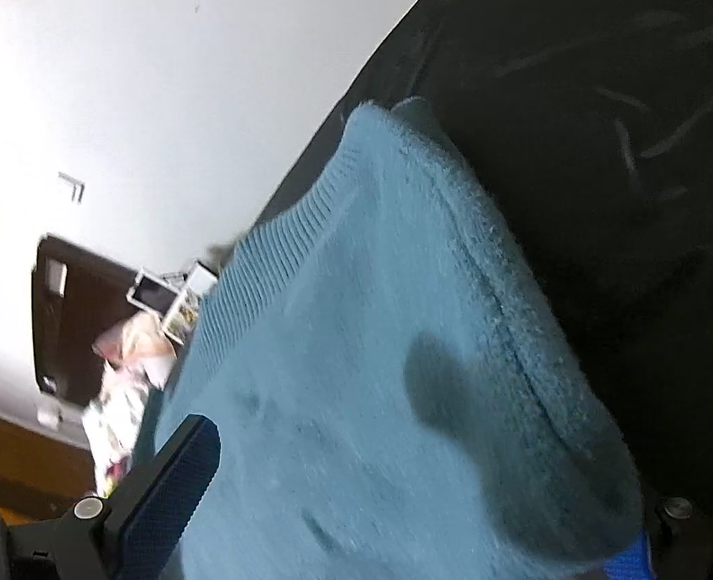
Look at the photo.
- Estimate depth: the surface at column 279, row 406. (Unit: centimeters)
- Roughly 20.5 centimeters from the viewpoint.
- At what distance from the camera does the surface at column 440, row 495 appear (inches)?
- I'd estimate 4.3 inches.
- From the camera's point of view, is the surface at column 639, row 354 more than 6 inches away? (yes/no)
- No
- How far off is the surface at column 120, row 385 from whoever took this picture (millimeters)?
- That's 1488 millimeters.
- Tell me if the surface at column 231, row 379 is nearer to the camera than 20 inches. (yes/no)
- Yes
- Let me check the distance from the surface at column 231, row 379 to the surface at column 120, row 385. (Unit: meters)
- About 1.530 meters apart.
